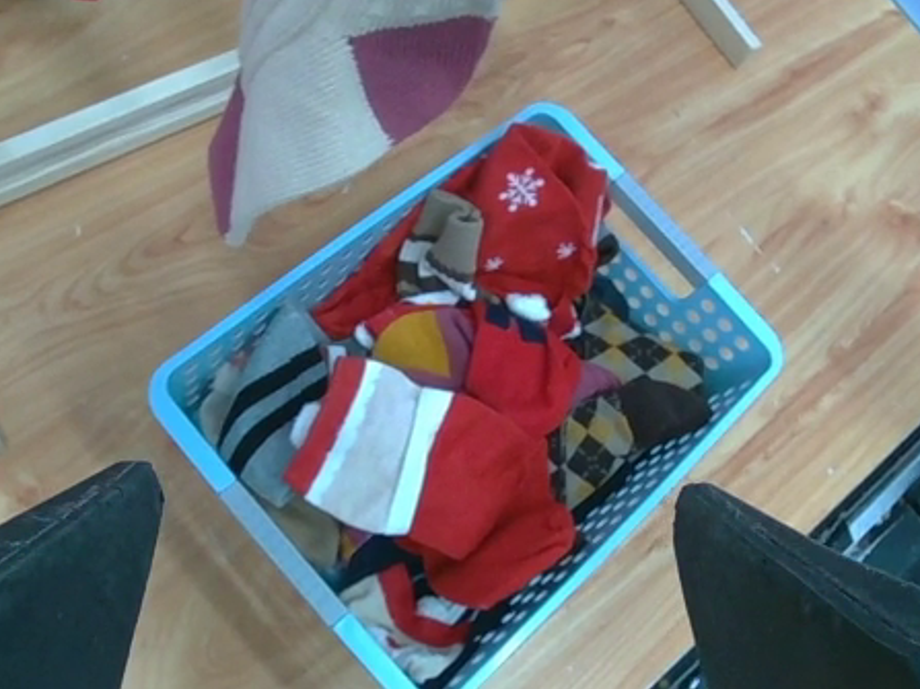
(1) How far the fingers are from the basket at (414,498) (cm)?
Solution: About 28.2cm.
